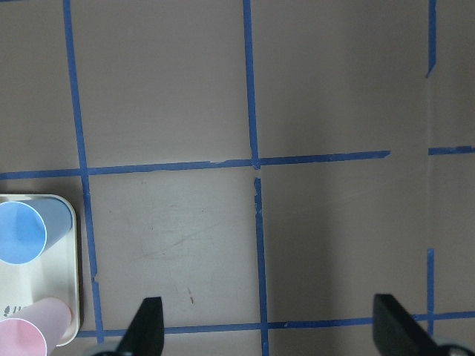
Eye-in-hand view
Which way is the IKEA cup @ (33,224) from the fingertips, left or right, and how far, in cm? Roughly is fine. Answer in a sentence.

The lateral move that lines the hand up with the IKEA cup @ (33,224) is 30 centimetres to the left.

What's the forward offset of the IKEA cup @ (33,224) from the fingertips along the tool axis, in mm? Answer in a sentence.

In the gripper's forward direction, the gap from the tips to the IKEA cup @ (33,224) measures 311 millimetres.

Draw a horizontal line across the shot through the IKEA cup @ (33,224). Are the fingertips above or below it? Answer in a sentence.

The fingertips appear below the IKEA cup @ (33,224) in the shot.

